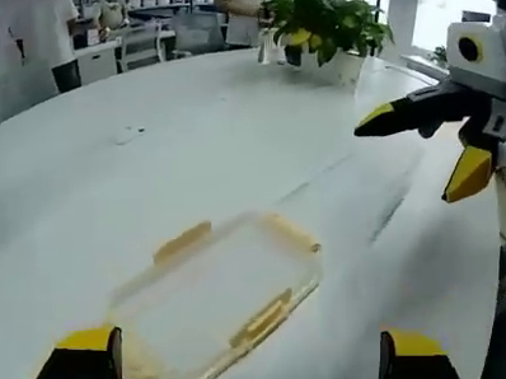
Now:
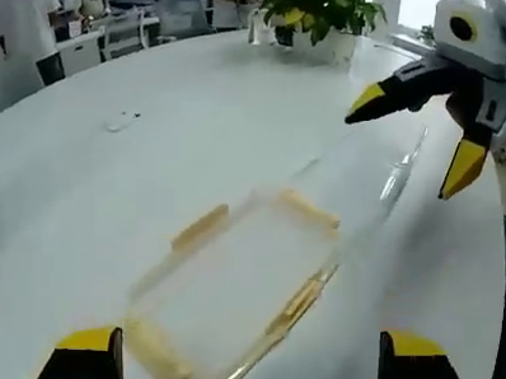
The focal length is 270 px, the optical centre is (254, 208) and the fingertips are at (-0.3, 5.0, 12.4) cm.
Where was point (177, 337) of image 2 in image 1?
[152, 342]
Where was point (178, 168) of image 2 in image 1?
[175, 184]
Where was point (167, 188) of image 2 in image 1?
[161, 203]
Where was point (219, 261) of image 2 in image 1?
[198, 275]
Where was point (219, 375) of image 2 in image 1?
out of view
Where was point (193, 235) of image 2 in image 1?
[176, 249]
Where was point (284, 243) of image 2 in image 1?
[262, 263]
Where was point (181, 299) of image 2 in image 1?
[158, 307]
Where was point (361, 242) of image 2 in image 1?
[341, 264]
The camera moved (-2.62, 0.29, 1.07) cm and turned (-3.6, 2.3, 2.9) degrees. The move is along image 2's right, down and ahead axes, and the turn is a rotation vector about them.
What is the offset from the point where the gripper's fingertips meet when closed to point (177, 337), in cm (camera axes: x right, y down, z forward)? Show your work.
Match in image 1: (152, 342)
Lens distortion: too large to triangulate
Depth by eye ≈ 17.3 cm
Right of the camera ≈ -5.5 cm
Down from the camera ≈ 9.3 cm
From the fingertips = (right, down, depth) - fingertips = (-5.5, 9.3, 17.3) - (-0.3, 5.0, 12.4) = (-5.2, 4.3, 4.9) cm
Between the fingers? no
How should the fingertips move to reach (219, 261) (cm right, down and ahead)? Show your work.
Match in image 1: (198, 275)
Lens distortion: small
Corrected for the turn = (198, 275) rotated by (3.6, -2.3, -2.9) degrees = (190, 261)
Parallax in x = 190 - 219 = -29 px
Pixels from centre = 190 - 254 = -64 px
Depth = (focal length × move right - pixels from centre × move ahead) / parallax = (270 × (-2.62) - (-64) × 1.07) / (-29) = (-707.4 - (-68.48)) / (-29) = -638.92 / (-29) = 22.0 cm
Right of the camera = (x - centre x) × depth / focal length = (219 - 254) × 22.0 / 270 = -2.9 cm
Down from the camera = (y - centre y) × depth / focal length = (261 - 208) × 22.0 / 270 = 4.3 cm
From the fingertips = (right, down, depth) - fingertips = (-2.9, 4.3, 22.0) - (-0.3, 5.0, 12.4) = (-2.6, -0.7, 9.6) cm
Between the fingers? no
